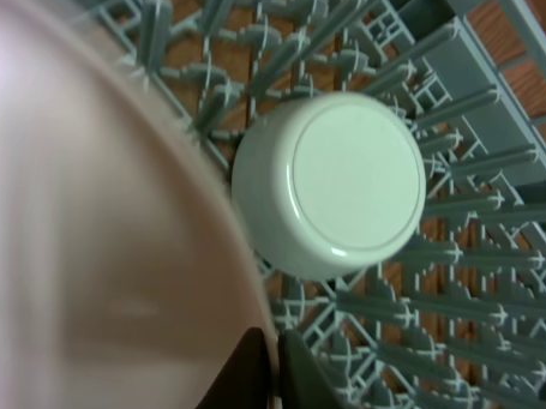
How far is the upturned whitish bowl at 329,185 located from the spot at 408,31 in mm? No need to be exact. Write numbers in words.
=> two hundred nine millimetres
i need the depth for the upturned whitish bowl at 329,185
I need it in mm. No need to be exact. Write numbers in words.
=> two hundred three millimetres
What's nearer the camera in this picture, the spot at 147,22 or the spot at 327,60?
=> the spot at 147,22
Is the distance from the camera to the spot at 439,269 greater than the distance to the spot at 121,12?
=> yep
